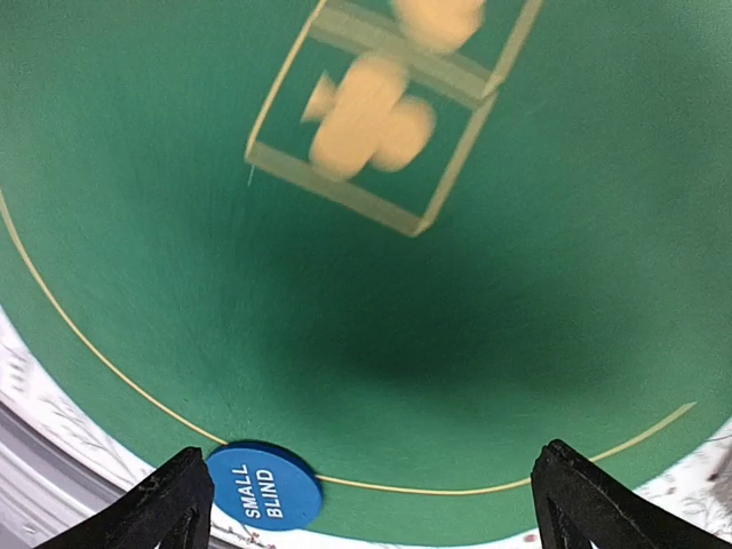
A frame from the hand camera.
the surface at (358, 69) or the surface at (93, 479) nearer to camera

The surface at (358, 69).

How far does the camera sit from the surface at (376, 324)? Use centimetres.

11.6 centimetres.

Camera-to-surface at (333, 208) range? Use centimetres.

10.8 centimetres.

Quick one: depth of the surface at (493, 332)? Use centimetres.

11.6 centimetres.

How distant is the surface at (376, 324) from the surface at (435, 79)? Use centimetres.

7.3 centimetres.

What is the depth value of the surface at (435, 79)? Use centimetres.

9.8 centimetres.

